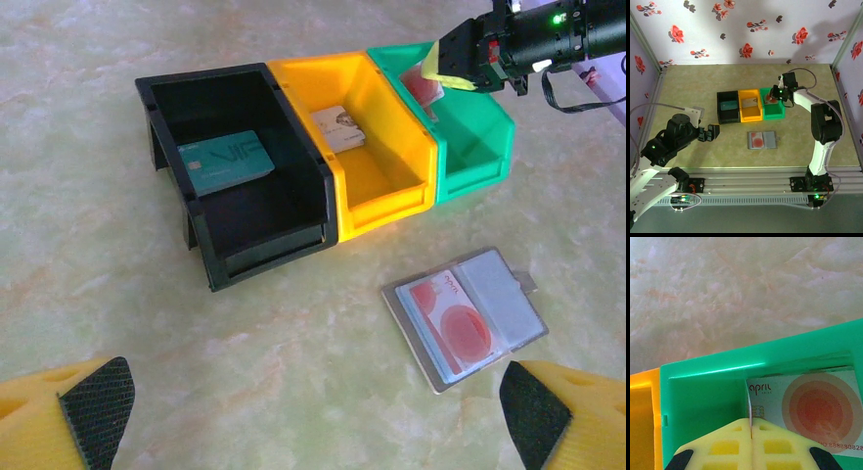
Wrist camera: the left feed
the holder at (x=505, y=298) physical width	9.8cm
